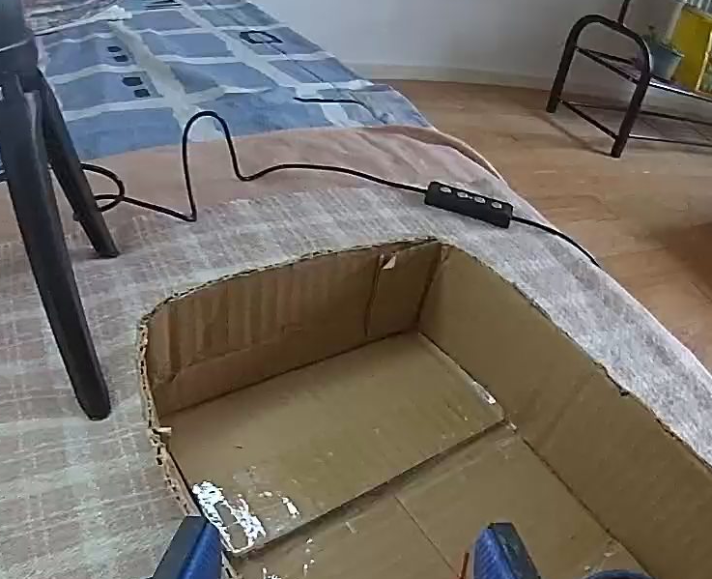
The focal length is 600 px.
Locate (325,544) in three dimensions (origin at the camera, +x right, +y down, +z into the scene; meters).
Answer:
(-0.012, 0.101, 0.222)

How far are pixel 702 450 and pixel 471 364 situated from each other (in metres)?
0.155

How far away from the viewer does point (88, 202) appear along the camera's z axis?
0.322 m

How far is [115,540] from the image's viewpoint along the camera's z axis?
0.692 feet

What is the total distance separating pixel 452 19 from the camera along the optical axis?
1.788 metres

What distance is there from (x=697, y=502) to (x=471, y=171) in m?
0.396

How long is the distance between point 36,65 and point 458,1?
179.8 centimetres

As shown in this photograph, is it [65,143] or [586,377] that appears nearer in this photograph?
[586,377]

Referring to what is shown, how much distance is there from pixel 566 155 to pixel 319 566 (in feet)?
5.199

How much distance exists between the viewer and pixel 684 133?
2140 millimetres

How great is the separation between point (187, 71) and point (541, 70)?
1.703 metres

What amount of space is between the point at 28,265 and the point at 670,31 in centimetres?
217.5

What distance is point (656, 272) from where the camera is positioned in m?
1.164

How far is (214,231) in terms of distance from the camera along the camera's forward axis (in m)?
0.393

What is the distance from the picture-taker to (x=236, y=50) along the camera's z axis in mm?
830

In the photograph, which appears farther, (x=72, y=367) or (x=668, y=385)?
(x=668, y=385)

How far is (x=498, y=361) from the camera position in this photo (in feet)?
0.960

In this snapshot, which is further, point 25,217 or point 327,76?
point 327,76

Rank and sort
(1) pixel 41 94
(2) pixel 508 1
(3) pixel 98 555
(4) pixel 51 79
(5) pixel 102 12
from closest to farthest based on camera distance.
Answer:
(3) pixel 98 555
(1) pixel 41 94
(4) pixel 51 79
(5) pixel 102 12
(2) pixel 508 1

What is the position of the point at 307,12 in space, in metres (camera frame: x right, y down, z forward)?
(-0.132, -0.804, 1.584)

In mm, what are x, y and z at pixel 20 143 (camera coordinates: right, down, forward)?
(-143, -68, 224)

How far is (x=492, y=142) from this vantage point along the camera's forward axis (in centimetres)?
154.7

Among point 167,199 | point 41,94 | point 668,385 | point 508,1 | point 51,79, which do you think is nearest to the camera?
point 41,94
